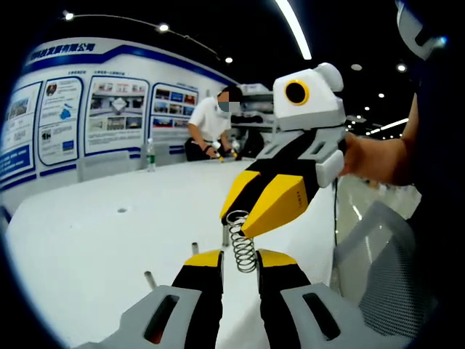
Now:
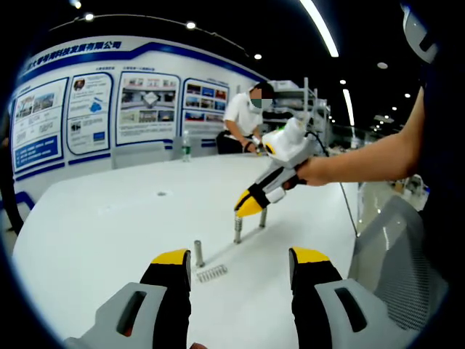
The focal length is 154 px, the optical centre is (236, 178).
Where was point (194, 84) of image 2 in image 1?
[163, 89]
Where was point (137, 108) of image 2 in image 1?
[106, 115]
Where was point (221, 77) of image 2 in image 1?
[191, 81]
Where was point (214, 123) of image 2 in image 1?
[182, 129]
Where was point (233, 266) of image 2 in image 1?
hidden
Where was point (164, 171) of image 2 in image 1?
[128, 183]
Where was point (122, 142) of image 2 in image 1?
[90, 152]
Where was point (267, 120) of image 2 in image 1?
[235, 124]
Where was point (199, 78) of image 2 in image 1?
[168, 82]
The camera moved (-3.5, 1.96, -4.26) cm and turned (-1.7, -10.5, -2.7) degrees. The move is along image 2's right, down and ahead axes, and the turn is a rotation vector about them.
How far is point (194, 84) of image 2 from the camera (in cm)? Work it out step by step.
Same point in image 1: (163, 89)
Lens distortion: too large to triangulate
Estimated depth: about 216.8 cm
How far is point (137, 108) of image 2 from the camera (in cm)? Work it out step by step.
Same point in image 1: (106, 115)
Lens distortion: too large to triangulate
Estimated depth: about 166.2 cm
